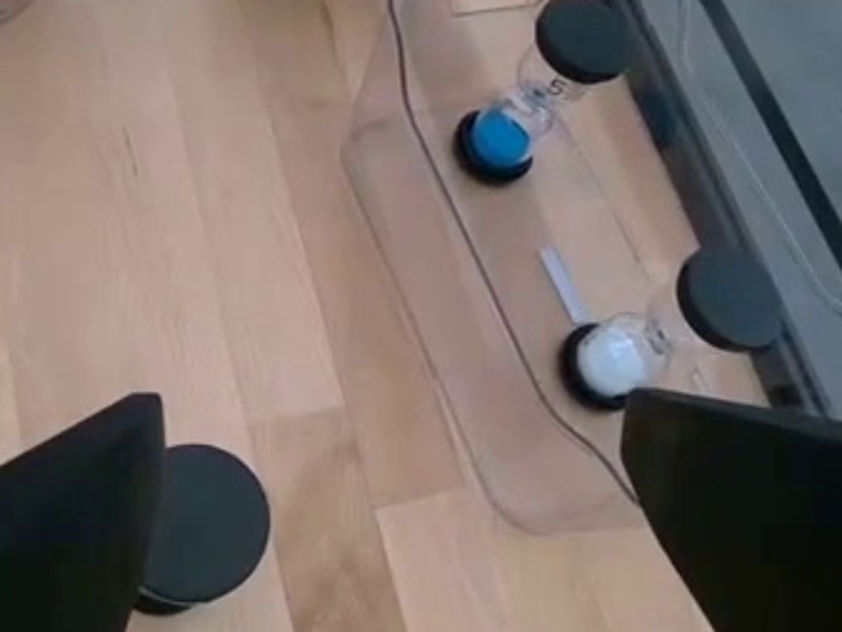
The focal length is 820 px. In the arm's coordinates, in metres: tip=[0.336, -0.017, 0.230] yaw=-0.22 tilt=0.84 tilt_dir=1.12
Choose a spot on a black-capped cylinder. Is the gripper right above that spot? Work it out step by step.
Black-capped cylinder: pixel (193, 520)
Going straight down, the gripper lands at: (239, 566)
Error right in the picture ≈ -0.014 m
Error up in the picture ≈ 0.012 m
Picture right, in the arm's axes = (cos(yaw), sin(yaw)) = (cos(-0.22), sin(-0.22)) = (0.976, -0.218)
Picture up, in the arm's axes = (-sin(yaw), cos(yaw)) = (0.218, 0.976)
Move = error right × picture right + error up × picture up = -0.014 × (0.976, -0.218) + 0.012 × (0.218, 0.976) = (-0.011, 0.015) m
Target = tip + move = (0.336, -0.017) + (-0.011, 0.015) = (0.325, -0.002) m
Length of the move = √((-0.011)² + 0.015²) = 0.019 m
Lined up (within 0.02 m)? 0.019 < 0.02, so yes
